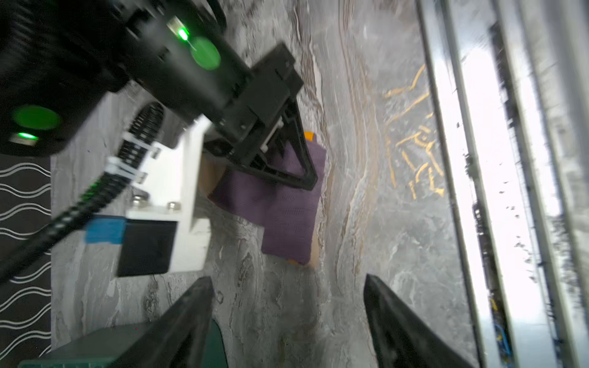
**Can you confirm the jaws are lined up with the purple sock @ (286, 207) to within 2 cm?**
No.

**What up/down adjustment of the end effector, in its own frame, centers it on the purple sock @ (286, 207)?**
3.8 cm down.

